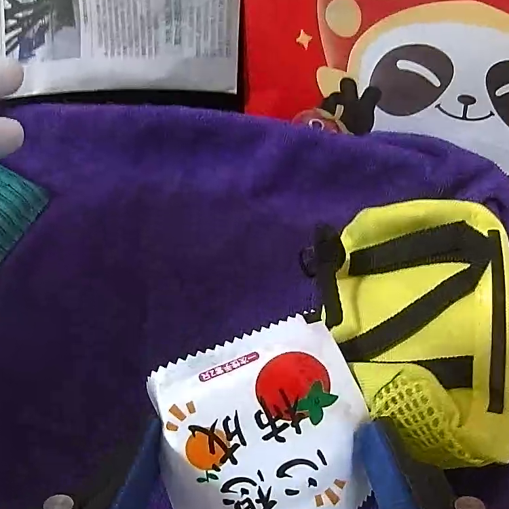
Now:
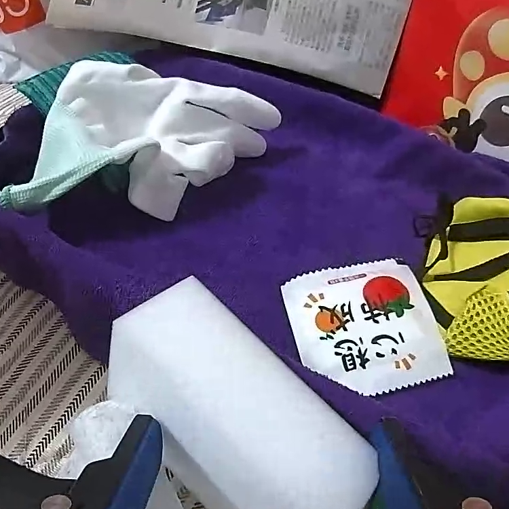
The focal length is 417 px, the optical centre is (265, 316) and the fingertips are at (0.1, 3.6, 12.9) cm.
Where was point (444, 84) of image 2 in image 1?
[313, 52]
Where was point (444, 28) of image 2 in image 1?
out of view
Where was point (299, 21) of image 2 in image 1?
[115, 26]
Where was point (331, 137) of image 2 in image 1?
[188, 160]
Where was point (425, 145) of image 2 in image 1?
[306, 140]
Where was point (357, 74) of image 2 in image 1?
[199, 71]
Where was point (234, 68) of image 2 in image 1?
[58, 107]
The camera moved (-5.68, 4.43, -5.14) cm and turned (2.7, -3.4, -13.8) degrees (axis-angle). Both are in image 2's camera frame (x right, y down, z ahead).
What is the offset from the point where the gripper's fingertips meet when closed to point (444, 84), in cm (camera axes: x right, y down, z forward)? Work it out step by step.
Match in image 1: (313, 52)
Lens distortion: too large to triangulate
Estimated depth ≈ 22.7 cm
Right of the camera ≈ 11.9 cm
Down from the camera ≈ -15.4 cm
From the fingertips = (right, down, depth) − fingertips = (11.9, -15.4, 22.7) − (0.1, 3.6, 12.9) = (11.8, -19.0, 9.8) cm
Is that point where the fingertips would close? no
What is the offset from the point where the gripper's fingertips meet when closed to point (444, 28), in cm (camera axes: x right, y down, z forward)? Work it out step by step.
Match in image 1: out of view, so can't triangulate
Estimated depth ≈ 20.2 cm
Right of the camera ≈ 11.5 cm
Down from the camera ≈ -18.5 cm
From the fingertips = (right, down, depth) − fingertips = (11.5, -18.5, 20.2) − (0.1, 3.6, 12.9) = (11.4, -22.1, 7.3) cm
Is that point where the fingertips would close? no
